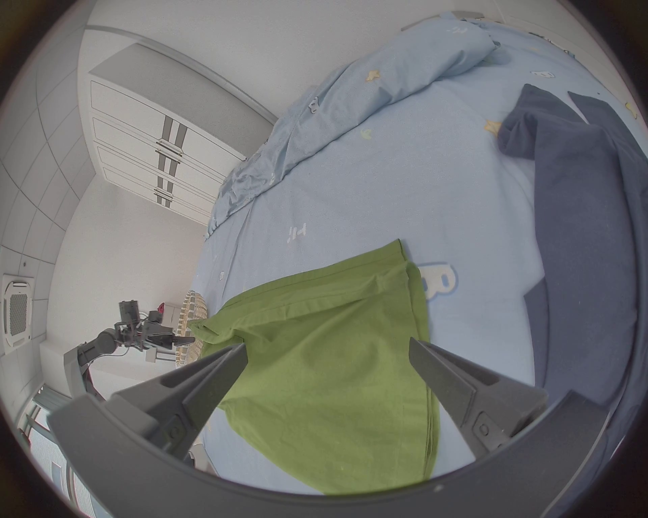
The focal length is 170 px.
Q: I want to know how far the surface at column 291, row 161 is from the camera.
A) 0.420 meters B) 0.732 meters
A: A
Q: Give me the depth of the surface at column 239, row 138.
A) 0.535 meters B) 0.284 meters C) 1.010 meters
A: C
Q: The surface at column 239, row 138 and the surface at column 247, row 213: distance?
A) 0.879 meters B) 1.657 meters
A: A
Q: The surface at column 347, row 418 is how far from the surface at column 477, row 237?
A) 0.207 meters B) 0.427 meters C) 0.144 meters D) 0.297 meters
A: A
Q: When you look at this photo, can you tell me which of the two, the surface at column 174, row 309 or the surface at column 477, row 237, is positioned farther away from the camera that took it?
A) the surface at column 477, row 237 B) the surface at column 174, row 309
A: B
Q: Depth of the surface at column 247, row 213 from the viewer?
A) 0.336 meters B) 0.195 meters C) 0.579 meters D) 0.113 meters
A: C
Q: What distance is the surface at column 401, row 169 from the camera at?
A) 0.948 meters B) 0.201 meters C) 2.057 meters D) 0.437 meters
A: B
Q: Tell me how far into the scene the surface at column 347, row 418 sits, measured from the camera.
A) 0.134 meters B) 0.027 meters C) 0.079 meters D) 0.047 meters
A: A
